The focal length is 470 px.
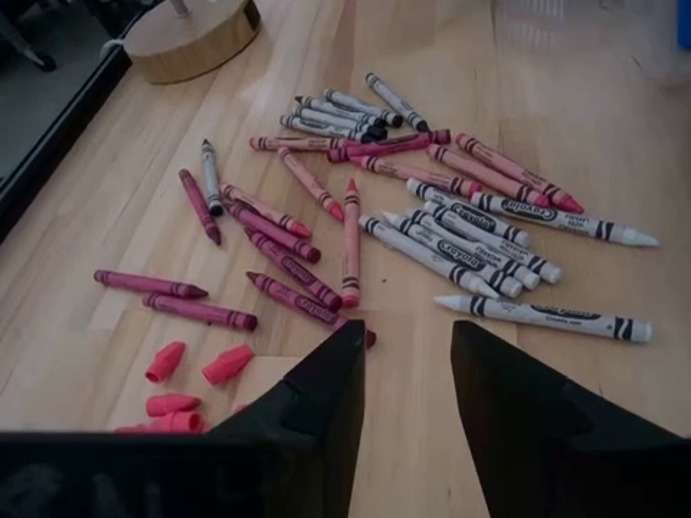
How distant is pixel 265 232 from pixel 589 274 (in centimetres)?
18.2

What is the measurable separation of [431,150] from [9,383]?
289mm

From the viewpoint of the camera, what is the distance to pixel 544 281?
21.8 centimetres

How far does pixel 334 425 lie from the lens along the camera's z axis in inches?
2.45

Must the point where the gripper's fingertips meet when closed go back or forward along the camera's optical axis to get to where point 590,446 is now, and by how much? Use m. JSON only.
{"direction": "back", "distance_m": 0.055}

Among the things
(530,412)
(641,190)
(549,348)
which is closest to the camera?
(530,412)

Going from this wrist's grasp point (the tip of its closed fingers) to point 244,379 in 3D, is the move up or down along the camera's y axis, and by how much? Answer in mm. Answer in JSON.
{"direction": "down", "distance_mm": 40}

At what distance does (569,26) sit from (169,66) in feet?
1.16

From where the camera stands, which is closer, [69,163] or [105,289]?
[105,289]

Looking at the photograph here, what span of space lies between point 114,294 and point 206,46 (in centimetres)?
26.2

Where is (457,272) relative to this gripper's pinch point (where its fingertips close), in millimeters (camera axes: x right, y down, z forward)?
(39, -13, 120)

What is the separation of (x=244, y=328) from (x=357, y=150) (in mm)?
137

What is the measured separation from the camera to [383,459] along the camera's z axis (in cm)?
19.1

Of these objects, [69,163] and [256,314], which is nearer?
[256,314]

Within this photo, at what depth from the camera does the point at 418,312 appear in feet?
0.75

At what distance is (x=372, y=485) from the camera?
0.19m

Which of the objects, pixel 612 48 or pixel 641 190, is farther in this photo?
pixel 612 48

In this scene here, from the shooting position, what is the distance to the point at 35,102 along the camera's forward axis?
2.65m

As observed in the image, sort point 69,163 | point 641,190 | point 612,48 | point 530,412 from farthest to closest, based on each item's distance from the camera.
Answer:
point 69,163, point 612,48, point 641,190, point 530,412

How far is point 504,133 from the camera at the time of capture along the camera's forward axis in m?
0.28

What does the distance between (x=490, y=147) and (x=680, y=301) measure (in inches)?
5.40

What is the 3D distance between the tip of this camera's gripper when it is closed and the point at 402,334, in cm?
11.7

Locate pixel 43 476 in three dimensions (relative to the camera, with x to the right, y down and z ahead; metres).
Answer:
(-0.022, 0.016, 0.035)

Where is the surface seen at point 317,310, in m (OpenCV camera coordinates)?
(-0.014, 0.026, 0.240)

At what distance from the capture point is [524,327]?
0.679ft

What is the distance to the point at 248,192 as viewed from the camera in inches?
12.90

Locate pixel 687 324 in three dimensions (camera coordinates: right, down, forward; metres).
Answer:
(0.143, 0.027, 0.185)
